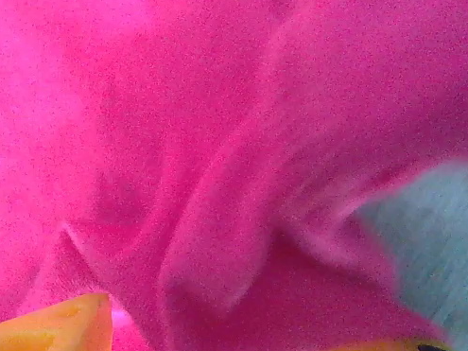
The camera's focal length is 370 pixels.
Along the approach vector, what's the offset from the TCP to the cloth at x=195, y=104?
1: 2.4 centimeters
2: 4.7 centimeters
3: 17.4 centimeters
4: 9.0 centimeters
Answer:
1: 2.4 centimeters
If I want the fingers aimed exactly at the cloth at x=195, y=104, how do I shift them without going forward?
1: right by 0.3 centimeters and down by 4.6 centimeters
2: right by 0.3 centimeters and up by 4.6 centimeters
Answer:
2: right by 0.3 centimeters and up by 4.6 centimeters
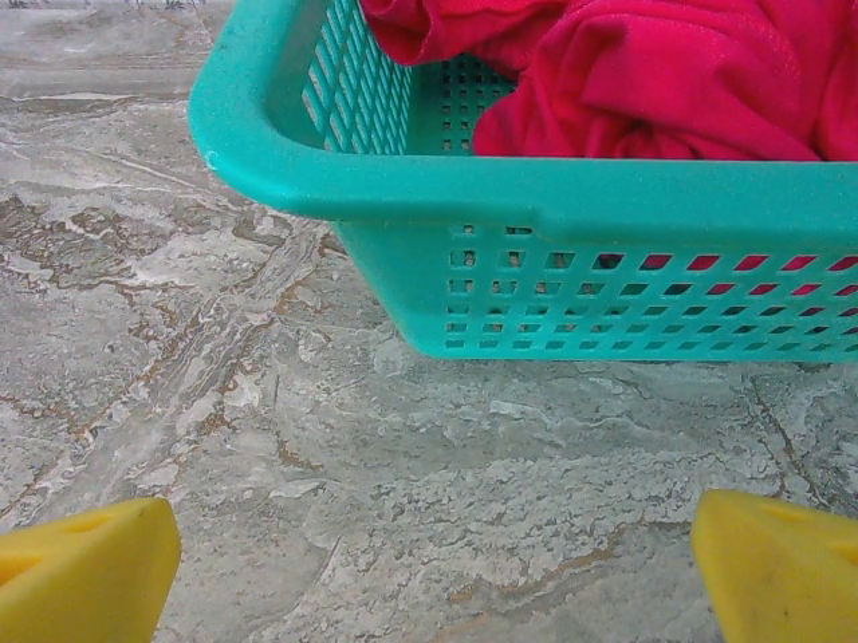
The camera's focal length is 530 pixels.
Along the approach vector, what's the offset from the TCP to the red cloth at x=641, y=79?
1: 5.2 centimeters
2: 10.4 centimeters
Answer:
2: 10.4 centimeters
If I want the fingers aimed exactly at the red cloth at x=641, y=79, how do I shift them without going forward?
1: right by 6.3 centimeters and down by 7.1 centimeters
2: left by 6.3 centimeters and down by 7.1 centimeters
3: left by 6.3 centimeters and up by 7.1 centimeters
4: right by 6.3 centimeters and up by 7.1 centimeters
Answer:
4: right by 6.3 centimeters and up by 7.1 centimeters
